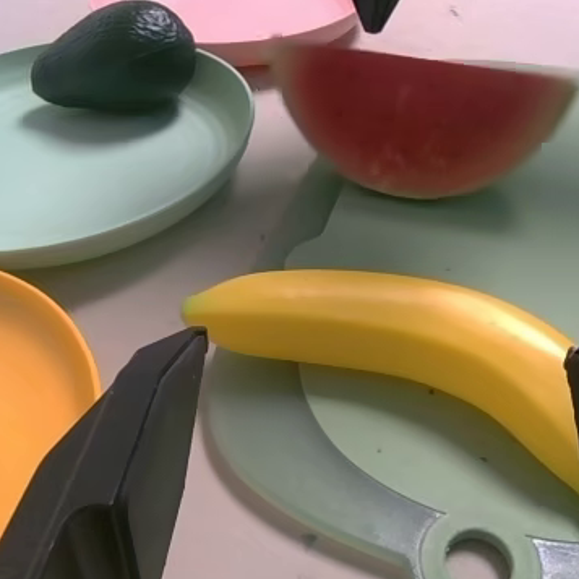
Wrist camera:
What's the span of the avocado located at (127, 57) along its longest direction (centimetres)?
approx. 8.5 centimeters

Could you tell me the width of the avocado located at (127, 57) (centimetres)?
approx. 5.4 centimeters

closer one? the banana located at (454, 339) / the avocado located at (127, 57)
the banana

